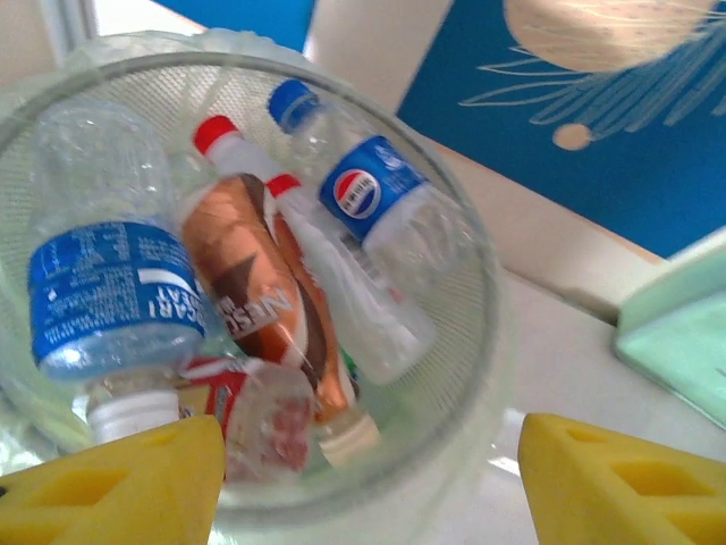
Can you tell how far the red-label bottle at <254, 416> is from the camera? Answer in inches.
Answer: Looks like 7.4 in.
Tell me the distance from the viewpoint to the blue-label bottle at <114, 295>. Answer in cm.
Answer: 16.4 cm from the camera.
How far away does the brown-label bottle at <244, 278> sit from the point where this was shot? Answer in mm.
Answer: Approximately 217 mm.
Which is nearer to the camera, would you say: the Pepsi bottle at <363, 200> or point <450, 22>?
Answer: The nearer one is the Pepsi bottle at <363, 200>.
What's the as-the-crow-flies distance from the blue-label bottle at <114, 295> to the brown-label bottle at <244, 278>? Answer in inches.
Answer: Looks like 2.5 in.
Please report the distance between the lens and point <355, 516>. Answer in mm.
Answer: I'd estimate 169 mm.
